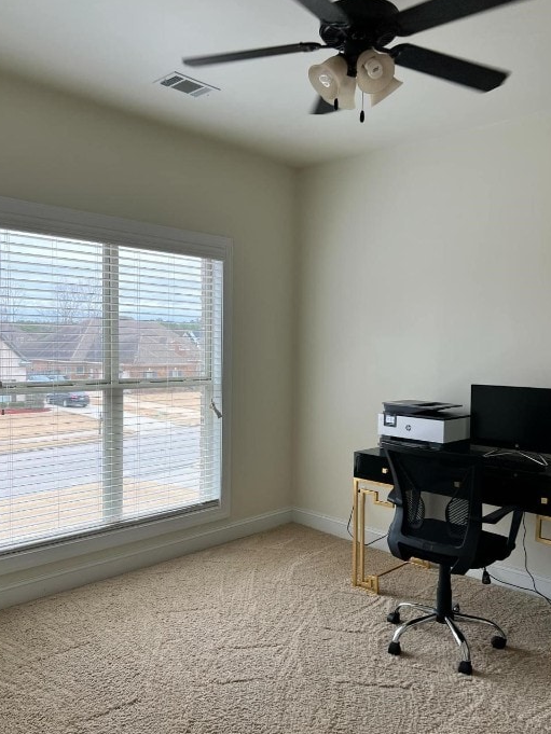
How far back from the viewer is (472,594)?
3.40 meters

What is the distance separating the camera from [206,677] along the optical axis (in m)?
2.51

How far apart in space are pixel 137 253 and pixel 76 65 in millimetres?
1066

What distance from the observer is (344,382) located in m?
4.39

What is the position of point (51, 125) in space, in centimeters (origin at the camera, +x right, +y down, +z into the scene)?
(-120, -129, 323)

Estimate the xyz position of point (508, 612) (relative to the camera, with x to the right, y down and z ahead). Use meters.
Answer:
(1.25, 1.32, 3.16)

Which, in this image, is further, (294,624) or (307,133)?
(307,133)

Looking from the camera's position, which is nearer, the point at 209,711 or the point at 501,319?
the point at 209,711

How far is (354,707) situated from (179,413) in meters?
2.14

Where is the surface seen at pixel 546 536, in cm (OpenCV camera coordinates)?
(153, 96, 333)

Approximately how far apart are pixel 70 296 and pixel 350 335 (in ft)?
6.47

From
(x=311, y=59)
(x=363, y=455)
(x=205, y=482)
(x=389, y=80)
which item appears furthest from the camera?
(x=205, y=482)

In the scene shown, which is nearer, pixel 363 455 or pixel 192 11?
pixel 192 11

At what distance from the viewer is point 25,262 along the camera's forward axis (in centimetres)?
315

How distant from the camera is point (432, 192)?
3877mm

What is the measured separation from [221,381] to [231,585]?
4.50 feet

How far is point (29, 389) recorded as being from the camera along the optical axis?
3.18 meters

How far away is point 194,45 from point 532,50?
1.50 m

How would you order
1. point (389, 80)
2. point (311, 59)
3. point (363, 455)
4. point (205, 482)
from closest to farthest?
point (389, 80), point (311, 59), point (363, 455), point (205, 482)

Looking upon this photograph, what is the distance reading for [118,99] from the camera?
3.34m

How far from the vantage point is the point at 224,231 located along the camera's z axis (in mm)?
4133

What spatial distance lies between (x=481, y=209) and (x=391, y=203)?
2.14 ft

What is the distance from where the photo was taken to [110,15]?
2483 millimetres
